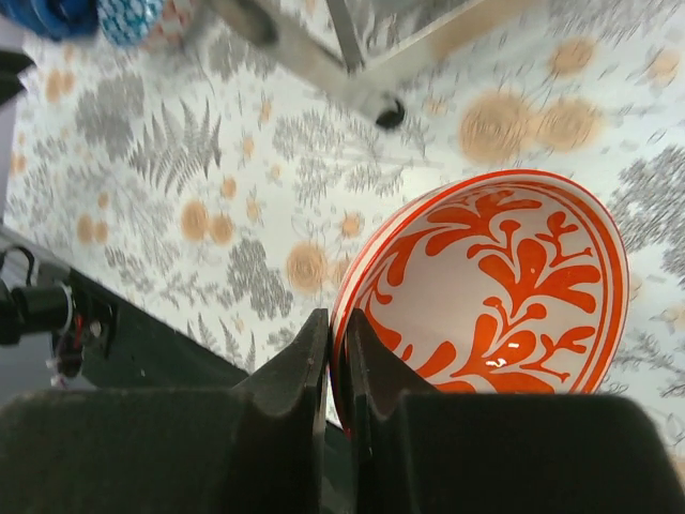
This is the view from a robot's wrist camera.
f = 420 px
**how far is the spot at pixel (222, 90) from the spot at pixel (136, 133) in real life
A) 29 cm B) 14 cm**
B

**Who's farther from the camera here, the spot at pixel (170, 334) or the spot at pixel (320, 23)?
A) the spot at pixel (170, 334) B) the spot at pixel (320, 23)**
A

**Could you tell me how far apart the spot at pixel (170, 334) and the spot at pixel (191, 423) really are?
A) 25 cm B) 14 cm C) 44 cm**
C

